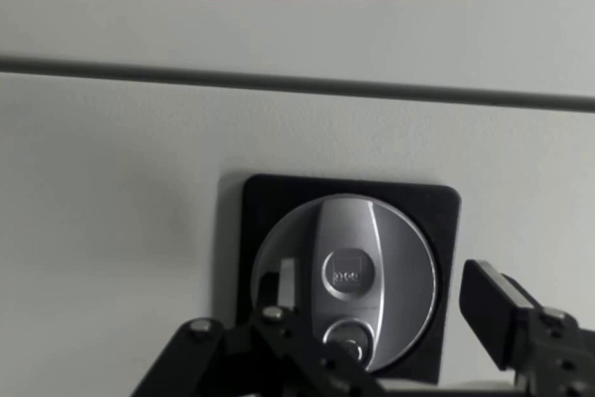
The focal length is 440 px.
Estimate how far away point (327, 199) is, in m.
0.171
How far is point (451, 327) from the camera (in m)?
0.186
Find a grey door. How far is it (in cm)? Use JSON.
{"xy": [565, 183], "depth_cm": 18.1}
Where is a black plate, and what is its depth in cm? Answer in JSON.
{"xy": [437, 206], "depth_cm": 17.4}
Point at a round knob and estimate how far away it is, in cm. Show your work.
Position in the image: (348, 271)
Opposite edges: (273, 227), (431, 317)
Size in pixels = sqrt((431 - 273)**2 + (317 - 227)**2) = 182 px
True size ~ 7.3 cm
Distance from the camera = focal length * true size / size in pixels = 440 * 7.3 / 182 = 17.6 cm
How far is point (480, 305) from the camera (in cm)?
14.7
